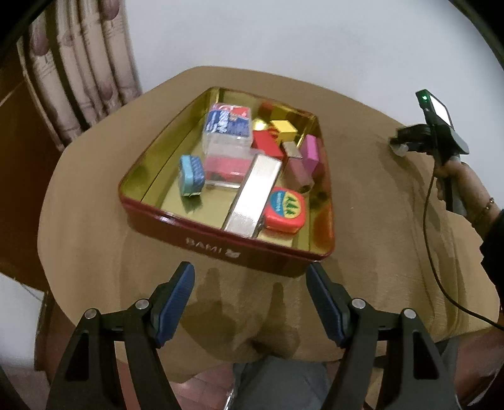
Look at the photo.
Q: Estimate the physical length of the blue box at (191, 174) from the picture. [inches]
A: 1.6
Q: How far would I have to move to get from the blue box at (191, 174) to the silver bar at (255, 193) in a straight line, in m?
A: 0.062
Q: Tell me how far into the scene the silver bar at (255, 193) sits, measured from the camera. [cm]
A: 17.7
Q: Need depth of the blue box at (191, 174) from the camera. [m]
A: 0.171
